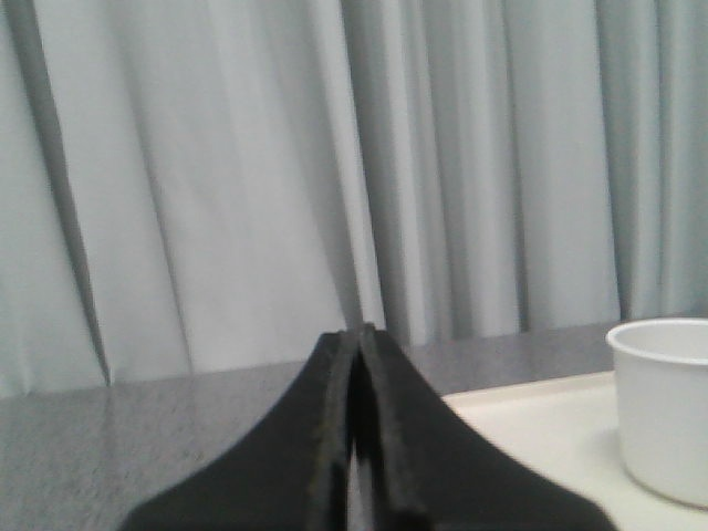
Q: So how far away from us is point x=645, y=243 in this picture?
A: 28.1 inches
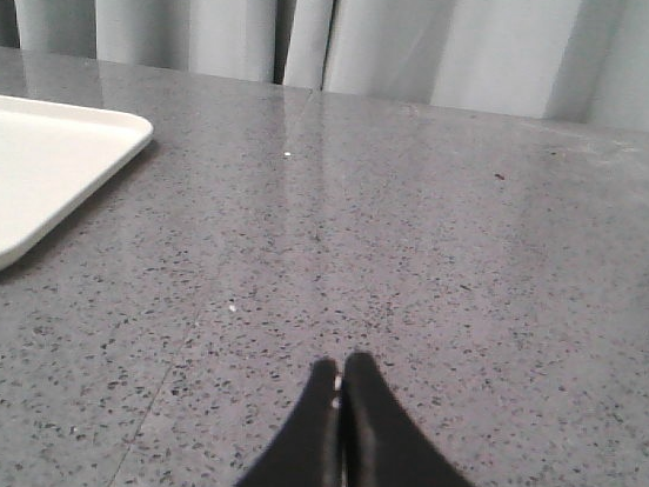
Q: So how far away from us is point x=104, y=205 in this picture?
A: 13.2 inches
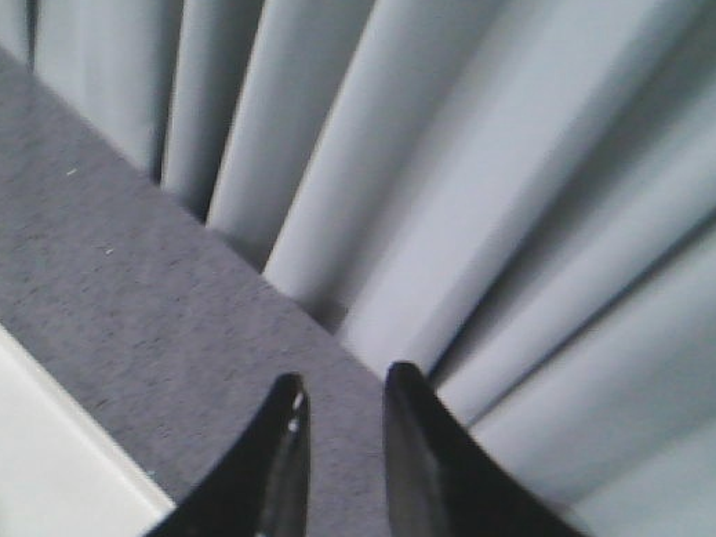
Q: So how far away from us is point x=14, y=191 in this picture?
A: 24.4 inches
